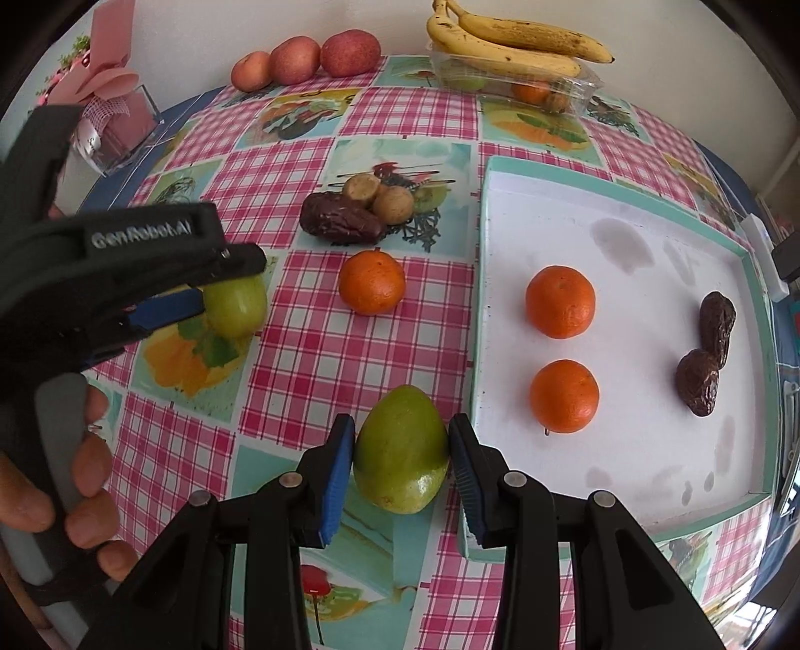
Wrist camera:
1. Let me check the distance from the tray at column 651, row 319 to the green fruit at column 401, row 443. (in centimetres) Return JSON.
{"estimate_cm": 18.6}
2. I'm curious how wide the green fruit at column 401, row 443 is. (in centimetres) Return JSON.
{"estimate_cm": 3.7}
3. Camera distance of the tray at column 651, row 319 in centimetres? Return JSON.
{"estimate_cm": 15.7}
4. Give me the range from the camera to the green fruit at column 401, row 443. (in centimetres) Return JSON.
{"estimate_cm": 10.7}
